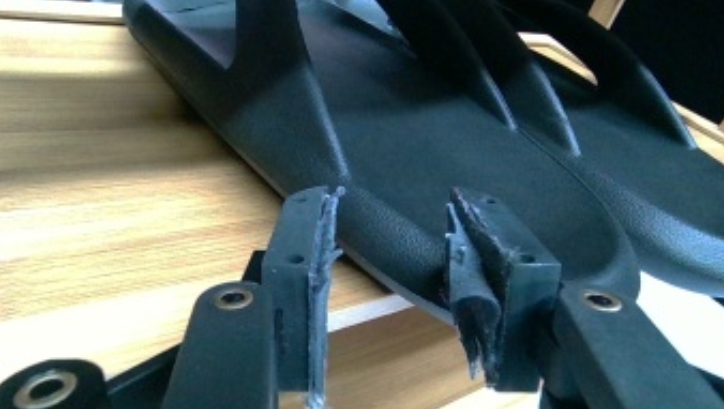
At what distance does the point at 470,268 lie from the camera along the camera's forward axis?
0.084 m

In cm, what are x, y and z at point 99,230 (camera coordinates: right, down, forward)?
(-7.4, 0.7, 12.9)

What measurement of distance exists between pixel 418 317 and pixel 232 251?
264 millimetres

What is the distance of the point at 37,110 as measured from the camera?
0.166 m

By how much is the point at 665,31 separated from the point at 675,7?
5.3 cm

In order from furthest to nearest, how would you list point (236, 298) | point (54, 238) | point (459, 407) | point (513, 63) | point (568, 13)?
point (459, 407) → point (568, 13) → point (513, 63) → point (54, 238) → point (236, 298)

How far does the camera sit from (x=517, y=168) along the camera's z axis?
0.535 feet

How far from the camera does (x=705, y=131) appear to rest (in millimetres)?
329

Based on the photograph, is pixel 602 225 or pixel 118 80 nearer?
pixel 602 225

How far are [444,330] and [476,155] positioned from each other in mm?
238

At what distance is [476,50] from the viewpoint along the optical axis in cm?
19.6

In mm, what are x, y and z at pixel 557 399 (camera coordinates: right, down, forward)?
(31, 31, 74)

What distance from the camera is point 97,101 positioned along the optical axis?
18.0 centimetres

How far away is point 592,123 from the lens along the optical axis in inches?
8.56

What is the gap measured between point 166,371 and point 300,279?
2.3cm

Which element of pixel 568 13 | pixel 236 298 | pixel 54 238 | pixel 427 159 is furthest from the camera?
pixel 568 13

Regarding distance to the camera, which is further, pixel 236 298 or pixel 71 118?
pixel 71 118

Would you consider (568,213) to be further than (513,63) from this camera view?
No

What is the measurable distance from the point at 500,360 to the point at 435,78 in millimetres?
155

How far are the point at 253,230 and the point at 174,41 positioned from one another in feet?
0.294

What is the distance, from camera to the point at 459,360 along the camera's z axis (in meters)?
0.352

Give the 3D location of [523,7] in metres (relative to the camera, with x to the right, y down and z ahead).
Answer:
(0.087, -0.107, 0.253)

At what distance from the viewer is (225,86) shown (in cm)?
15.8
